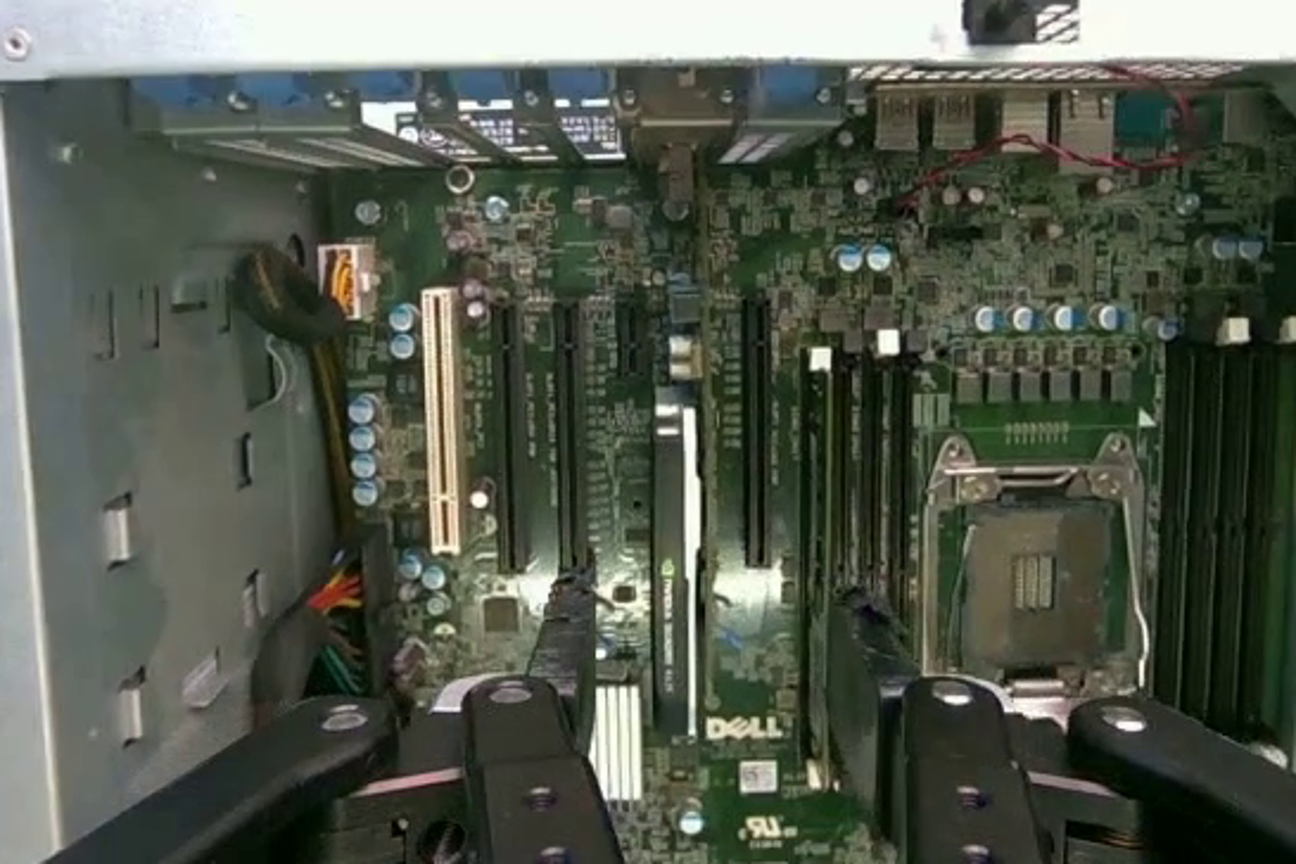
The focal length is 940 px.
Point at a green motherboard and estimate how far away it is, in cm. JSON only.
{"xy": [865, 371], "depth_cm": 30.8}
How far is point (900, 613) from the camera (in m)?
0.319
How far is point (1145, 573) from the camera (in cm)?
32.1
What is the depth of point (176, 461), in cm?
21.6
